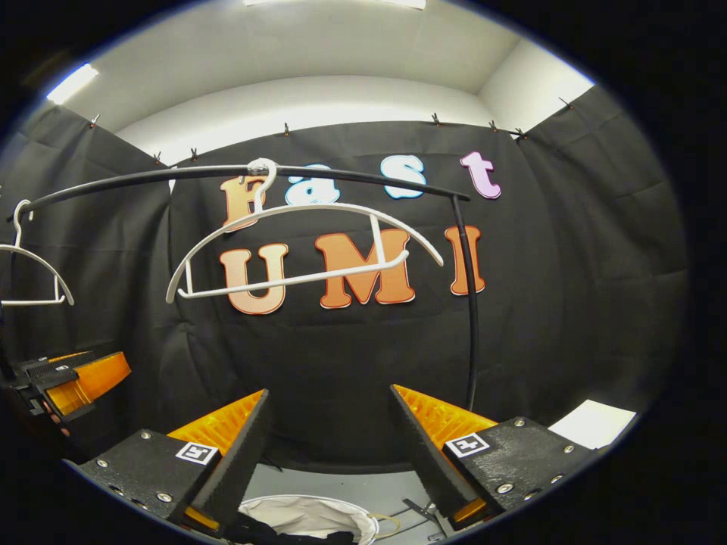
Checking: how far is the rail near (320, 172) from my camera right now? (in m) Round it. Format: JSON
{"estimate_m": 0.34}

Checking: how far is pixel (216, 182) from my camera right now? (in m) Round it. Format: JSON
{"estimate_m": 0.99}

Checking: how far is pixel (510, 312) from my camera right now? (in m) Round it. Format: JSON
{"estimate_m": 0.93}

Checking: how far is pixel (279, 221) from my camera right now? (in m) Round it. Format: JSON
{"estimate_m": 0.98}

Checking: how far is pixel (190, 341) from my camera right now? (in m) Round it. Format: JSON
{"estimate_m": 0.79}

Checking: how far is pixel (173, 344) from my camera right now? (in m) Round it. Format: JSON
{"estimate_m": 0.73}

